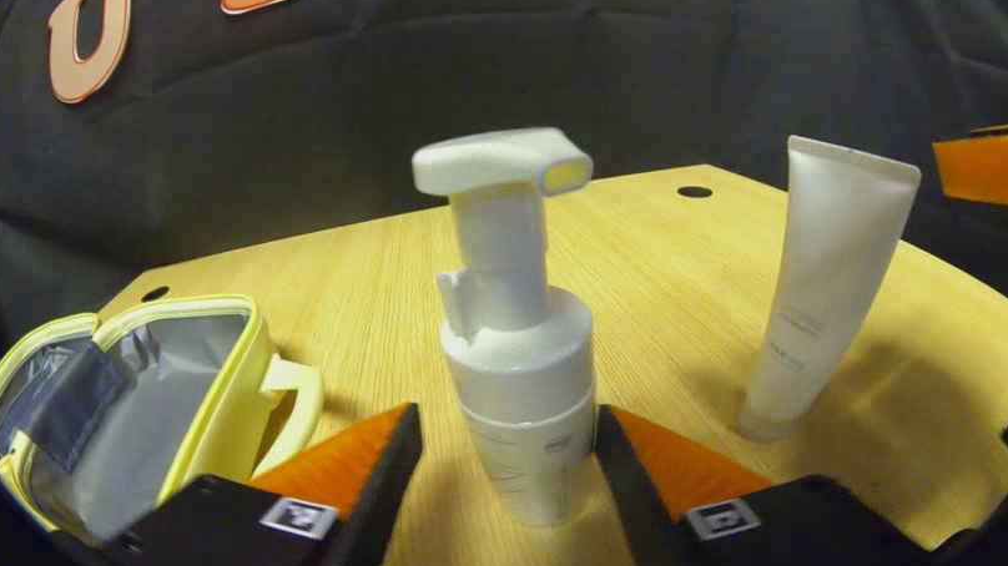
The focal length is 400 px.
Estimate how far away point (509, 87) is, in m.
0.549
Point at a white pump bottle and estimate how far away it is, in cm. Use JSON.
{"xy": [518, 342], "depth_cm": 9.7}
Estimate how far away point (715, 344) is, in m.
0.269
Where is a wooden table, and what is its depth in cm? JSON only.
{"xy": [663, 293], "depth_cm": 34.2}
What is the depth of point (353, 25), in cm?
44.3
